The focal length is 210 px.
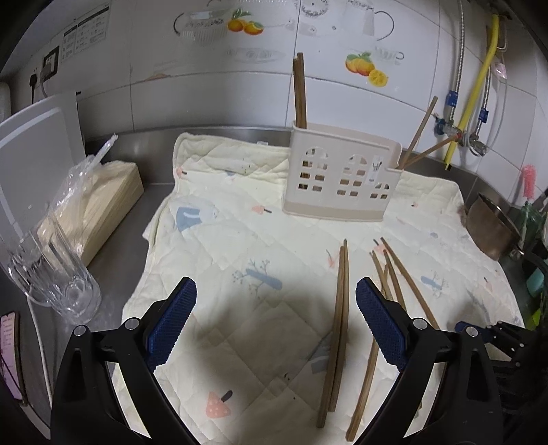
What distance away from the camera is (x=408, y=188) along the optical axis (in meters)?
0.435

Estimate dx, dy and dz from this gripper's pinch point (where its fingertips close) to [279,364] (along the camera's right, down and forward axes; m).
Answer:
(0.004, 0.099, 0.034)

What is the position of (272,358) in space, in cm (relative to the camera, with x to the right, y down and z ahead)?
(-0.4, 13.0, 17.0)

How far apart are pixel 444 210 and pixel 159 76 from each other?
2.429ft

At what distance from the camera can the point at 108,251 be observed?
0.816 feet

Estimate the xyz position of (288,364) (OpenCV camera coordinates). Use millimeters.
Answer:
(12, 135, 165)

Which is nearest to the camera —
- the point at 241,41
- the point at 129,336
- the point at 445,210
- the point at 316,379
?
the point at 129,336

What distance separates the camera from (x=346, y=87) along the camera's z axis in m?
0.337

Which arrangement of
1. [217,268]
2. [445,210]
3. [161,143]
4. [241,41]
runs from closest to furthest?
[217,268] < [241,41] < [161,143] < [445,210]

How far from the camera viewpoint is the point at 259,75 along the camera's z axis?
0.321 meters

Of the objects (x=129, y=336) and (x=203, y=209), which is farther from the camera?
(x=203, y=209)

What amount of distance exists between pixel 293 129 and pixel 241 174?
151mm

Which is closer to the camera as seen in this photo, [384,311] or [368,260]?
[384,311]

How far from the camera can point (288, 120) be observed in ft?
1.251

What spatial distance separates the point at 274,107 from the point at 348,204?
0.227 m

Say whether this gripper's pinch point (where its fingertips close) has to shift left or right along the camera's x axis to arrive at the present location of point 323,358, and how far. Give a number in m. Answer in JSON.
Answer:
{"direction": "right", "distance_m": 0.046}

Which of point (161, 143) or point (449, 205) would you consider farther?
point (449, 205)

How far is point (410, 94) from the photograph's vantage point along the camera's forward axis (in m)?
0.334

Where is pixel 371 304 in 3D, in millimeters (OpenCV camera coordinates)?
(47, 41, 91)

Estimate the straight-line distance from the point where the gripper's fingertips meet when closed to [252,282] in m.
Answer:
0.117

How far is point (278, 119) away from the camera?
380 millimetres

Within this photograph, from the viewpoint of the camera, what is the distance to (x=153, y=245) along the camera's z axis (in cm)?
24.9

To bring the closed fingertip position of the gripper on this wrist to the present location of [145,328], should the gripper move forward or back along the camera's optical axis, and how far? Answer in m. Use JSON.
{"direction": "back", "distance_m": 0.067}

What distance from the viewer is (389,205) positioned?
0.410 m

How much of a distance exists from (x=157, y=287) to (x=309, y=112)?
390 millimetres

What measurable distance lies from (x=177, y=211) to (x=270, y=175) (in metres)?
0.184

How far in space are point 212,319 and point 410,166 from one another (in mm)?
510
